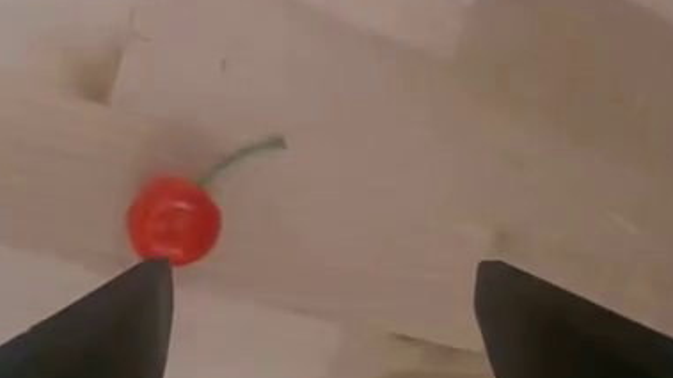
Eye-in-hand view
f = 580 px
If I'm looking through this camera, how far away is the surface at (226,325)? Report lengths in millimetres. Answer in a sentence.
From where the picture was taken, the surface at (226,325) is about 188 millimetres away.
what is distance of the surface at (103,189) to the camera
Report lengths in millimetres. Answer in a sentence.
The surface at (103,189) lies at roughly 165 millimetres from the camera.
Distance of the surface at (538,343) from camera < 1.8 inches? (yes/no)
No
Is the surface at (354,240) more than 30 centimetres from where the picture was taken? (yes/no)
No
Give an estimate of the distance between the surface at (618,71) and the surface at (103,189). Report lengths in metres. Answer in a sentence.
The segment joining the surface at (618,71) and the surface at (103,189) has a length of 0.189 metres.
